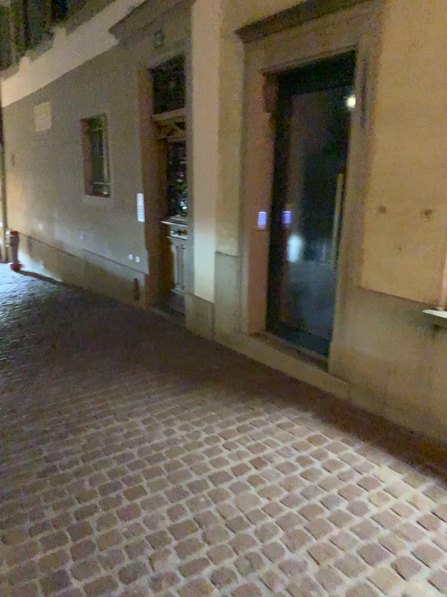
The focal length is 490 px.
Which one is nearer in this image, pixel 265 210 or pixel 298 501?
pixel 298 501

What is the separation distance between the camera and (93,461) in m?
2.48

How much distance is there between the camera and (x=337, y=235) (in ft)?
10.3

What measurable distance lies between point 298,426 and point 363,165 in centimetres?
152

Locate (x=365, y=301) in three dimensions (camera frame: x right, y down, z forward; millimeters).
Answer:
(840, 52, 2906)

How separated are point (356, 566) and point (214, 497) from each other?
2.17ft

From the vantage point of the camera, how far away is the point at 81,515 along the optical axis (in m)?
2.08

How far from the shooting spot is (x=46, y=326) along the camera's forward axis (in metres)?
4.98

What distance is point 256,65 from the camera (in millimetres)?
3568

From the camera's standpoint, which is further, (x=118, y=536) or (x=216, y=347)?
(x=216, y=347)

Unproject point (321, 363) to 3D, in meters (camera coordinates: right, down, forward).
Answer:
(0.67, 0.49, 3.37)

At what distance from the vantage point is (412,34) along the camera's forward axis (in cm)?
247

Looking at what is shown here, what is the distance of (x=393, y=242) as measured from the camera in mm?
2688

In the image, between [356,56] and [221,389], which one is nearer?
[356,56]

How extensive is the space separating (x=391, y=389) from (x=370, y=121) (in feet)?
4.93

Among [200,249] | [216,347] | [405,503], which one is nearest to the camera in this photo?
[405,503]

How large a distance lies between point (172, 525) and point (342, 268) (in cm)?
178

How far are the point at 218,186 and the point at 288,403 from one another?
1.94 metres

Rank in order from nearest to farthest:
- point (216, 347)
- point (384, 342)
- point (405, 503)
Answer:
1. point (405, 503)
2. point (384, 342)
3. point (216, 347)

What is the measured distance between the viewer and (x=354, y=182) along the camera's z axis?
2.94 m

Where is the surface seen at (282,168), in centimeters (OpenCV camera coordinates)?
(43, -91, 362)

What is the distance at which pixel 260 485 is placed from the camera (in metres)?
2.24

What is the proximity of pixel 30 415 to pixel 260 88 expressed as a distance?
8.90ft
